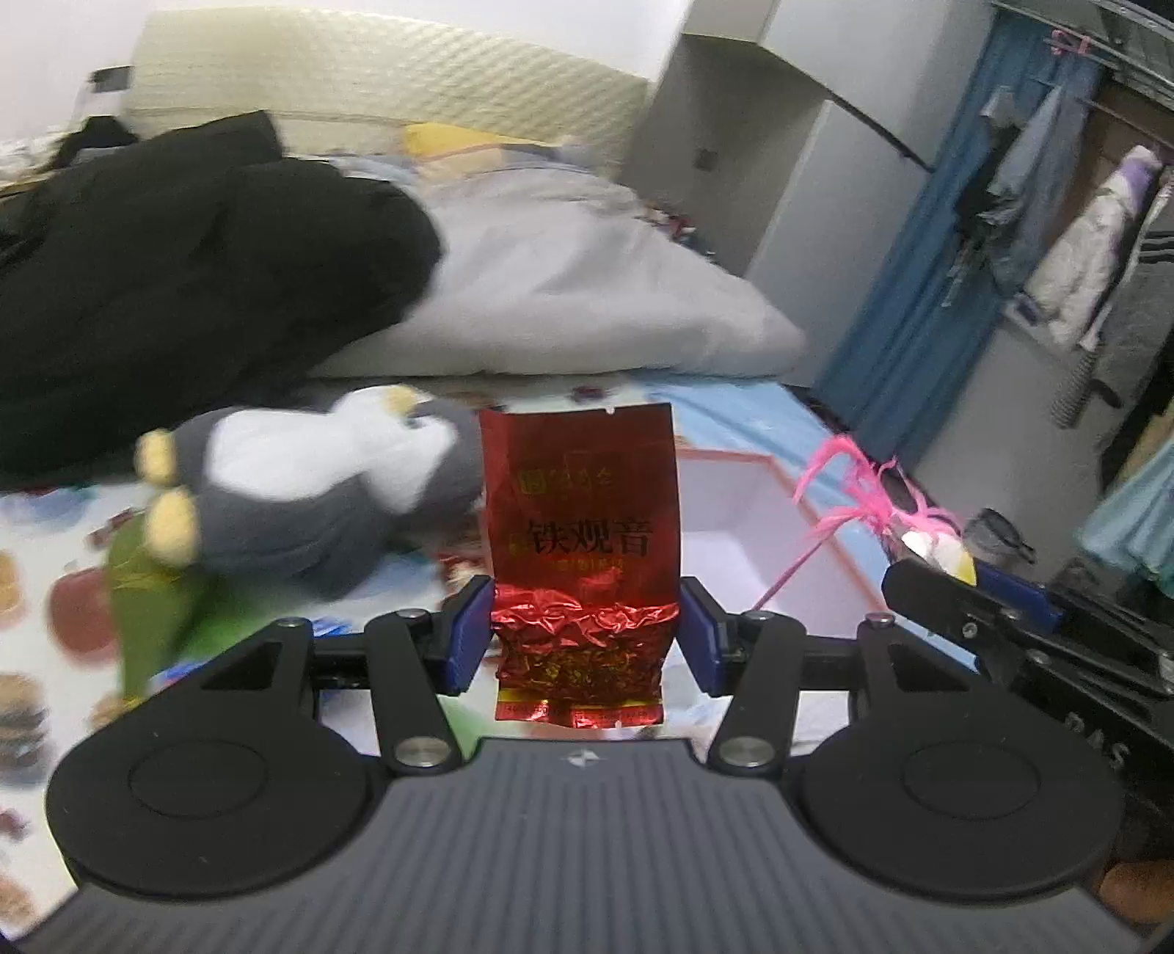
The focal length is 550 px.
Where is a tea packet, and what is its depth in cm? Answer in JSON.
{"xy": [580, 558], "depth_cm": 14.3}
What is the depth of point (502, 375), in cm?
76.1
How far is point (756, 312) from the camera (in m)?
1.05
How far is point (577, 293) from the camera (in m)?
0.78
